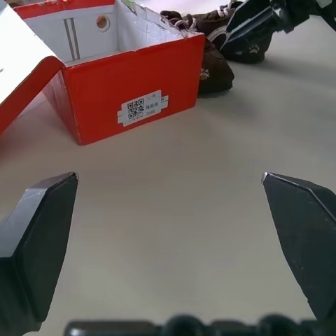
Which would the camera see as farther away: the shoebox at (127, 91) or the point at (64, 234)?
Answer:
The shoebox at (127, 91)
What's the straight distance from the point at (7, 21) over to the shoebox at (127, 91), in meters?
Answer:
Approx. 0.168 m
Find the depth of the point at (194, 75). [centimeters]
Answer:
Approx. 27.8 cm
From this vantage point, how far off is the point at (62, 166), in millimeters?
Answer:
Approx. 228 mm
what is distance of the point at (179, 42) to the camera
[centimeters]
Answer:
Approx. 24.5 cm
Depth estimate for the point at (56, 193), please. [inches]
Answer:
Approx. 3.1 in
